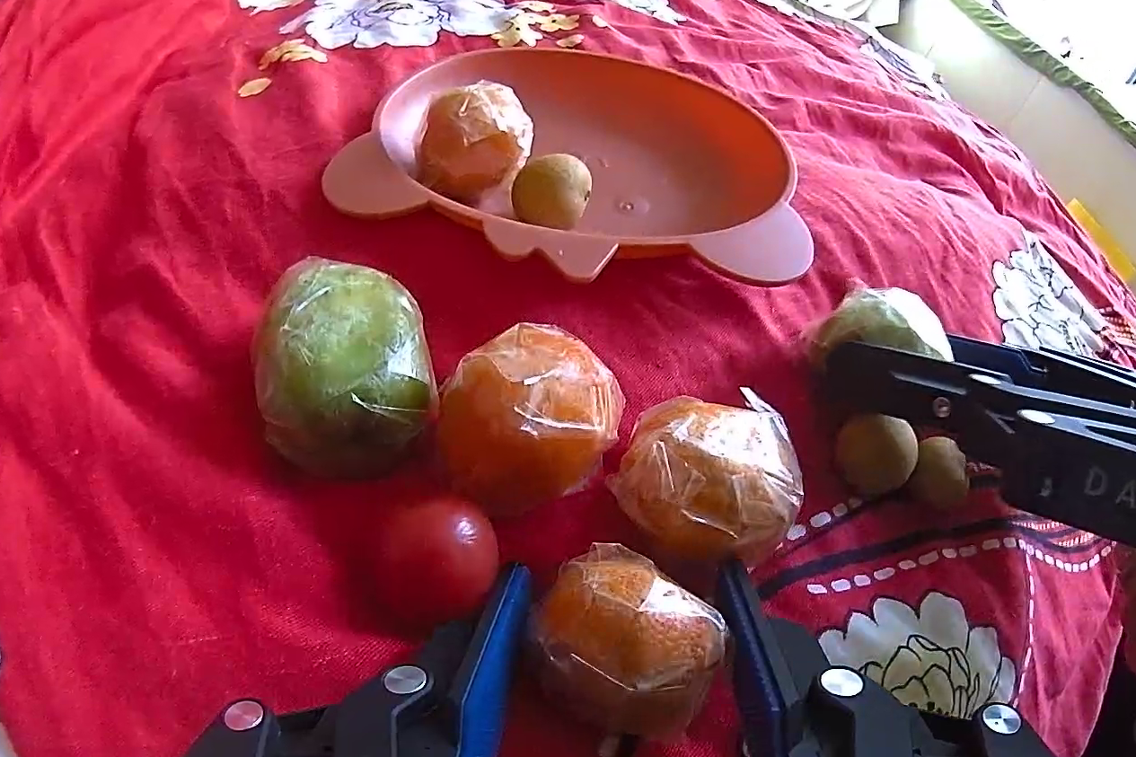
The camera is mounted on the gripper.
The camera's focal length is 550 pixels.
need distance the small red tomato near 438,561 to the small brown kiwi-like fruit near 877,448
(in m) 0.121
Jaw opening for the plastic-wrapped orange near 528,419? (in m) 0.041
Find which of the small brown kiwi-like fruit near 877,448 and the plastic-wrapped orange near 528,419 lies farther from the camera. small brown kiwi-like fruit
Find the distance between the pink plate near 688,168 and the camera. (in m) 0.207
